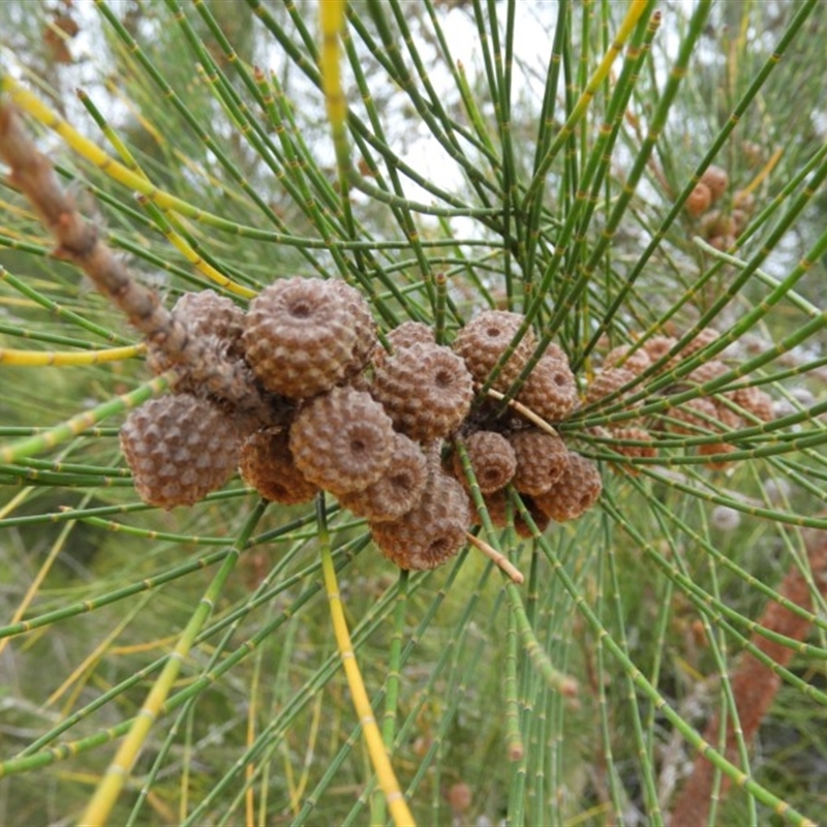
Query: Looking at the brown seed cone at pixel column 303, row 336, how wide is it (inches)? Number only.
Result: 0.6
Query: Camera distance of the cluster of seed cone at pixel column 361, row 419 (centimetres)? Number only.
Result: 17.3
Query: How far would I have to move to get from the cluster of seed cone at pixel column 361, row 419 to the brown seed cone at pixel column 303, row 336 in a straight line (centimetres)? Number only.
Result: 1.3
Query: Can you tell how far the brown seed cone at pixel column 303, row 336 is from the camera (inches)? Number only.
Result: 6.6
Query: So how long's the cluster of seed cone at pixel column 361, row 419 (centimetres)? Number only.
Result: 6.0
